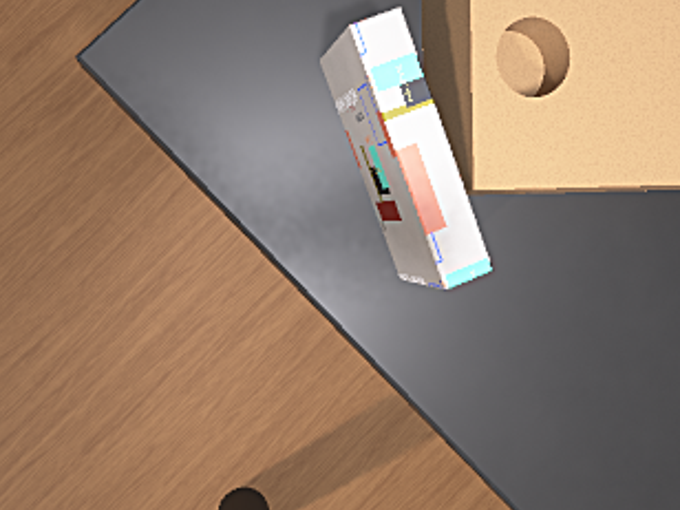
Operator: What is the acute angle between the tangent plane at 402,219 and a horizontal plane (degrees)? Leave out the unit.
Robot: 90
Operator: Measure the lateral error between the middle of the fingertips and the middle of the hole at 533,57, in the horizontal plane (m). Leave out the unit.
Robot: 0.201
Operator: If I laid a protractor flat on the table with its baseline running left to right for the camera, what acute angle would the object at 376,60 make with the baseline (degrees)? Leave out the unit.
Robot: 69
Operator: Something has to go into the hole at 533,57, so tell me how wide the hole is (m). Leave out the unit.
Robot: 0.038
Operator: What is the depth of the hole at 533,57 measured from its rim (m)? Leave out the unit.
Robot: 0.026
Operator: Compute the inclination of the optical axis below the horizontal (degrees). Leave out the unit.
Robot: 77
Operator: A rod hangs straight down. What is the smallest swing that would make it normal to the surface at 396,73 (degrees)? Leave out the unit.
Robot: 0
